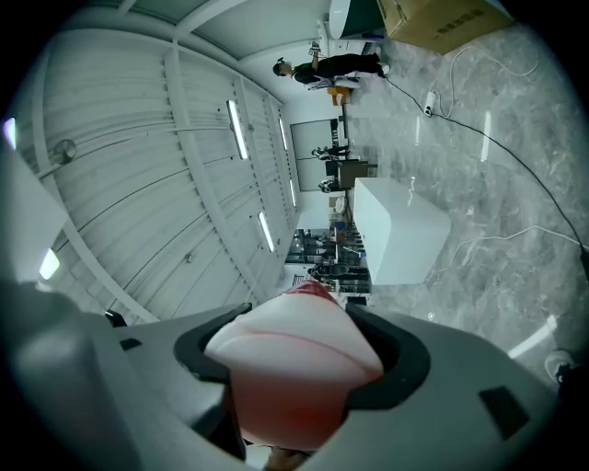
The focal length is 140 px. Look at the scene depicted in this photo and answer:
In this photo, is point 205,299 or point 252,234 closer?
point 205,299

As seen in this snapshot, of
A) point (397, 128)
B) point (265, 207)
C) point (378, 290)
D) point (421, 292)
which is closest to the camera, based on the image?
point (421, 292)

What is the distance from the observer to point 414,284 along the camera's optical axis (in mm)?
1229

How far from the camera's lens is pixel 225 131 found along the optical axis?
2.16 metres

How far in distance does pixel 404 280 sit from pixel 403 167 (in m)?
1.34

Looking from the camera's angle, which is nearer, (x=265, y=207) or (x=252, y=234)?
(x=252, y=234)

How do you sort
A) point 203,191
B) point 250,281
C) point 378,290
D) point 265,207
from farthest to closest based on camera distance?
point 265,207 → point 250,281 → point 378,290 → point 203,191

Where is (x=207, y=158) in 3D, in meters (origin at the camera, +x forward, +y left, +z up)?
(1.864, 1.468, 1.281)

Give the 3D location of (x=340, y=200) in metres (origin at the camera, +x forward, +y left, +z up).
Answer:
(6.436, -2.036, 1.788)

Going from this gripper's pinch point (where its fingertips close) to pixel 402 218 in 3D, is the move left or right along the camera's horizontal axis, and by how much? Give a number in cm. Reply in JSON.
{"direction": "right", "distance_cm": 75.1}

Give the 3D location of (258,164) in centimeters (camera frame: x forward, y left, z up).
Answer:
(317.9, 98.6, 182.3)

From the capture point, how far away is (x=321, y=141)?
492.6cm

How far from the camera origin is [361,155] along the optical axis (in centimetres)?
331.1

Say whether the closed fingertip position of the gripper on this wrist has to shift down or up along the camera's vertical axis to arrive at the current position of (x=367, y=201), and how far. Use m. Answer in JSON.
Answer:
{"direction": "up", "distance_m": 0.456}

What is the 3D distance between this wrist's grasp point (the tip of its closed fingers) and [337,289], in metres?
3.82

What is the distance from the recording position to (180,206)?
4.984 feet

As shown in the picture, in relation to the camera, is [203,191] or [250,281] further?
[250,281]

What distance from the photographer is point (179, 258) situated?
151.7 cm

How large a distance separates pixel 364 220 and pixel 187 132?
256.5 cm

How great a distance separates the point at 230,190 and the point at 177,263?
1636mm

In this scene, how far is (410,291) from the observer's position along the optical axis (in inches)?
50.81

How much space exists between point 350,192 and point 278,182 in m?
3.07

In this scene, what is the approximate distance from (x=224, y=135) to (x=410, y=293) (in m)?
3.85

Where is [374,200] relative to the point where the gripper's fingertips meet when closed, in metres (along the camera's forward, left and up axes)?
(1.090, -0.726, 0.403)

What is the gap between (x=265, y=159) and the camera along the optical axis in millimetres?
3934

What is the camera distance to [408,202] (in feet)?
3.36

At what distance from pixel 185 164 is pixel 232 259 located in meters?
1.84
